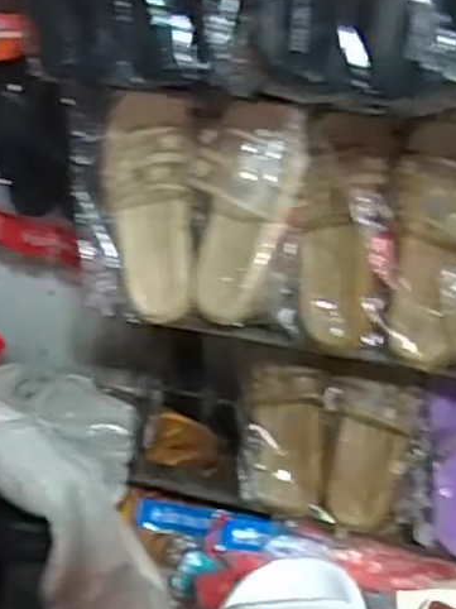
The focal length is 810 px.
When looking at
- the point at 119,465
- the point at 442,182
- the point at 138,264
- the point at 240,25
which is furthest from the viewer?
the point at 119,465

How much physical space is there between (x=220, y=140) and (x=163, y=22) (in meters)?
0.14

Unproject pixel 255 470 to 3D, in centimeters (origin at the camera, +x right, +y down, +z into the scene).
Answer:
(3.2, 19.1, 92.5)

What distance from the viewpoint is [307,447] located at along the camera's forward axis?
36.37 inches

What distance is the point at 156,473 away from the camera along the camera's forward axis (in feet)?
3.20

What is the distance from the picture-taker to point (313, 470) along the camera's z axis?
912 mm

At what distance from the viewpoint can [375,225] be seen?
73.2cm

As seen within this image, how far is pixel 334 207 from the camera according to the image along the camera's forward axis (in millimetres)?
759

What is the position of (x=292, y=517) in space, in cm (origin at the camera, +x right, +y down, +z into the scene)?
(7.3, 24.0, 90.4)

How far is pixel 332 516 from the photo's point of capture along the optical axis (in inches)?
34.92

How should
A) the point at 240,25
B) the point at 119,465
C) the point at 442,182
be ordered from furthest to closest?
the point at 119,465
the point at 442,182
the point at 240,25

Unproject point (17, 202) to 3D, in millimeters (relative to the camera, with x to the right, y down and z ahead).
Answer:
(-269, -129, 1029)

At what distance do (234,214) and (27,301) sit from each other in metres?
0.63

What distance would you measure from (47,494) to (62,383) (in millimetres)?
471

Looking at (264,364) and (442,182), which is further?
(264,364)

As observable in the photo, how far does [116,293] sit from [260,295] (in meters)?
0.15

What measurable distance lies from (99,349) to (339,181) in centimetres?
67.3

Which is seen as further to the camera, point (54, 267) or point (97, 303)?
point (54, 267)

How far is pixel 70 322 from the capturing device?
1307 millimetres

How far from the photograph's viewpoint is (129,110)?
80.6cm

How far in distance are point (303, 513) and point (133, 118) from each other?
463 millimetres

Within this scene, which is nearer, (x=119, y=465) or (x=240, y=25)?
(x=240, y=25)

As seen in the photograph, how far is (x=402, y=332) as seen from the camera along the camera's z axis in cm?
77.2
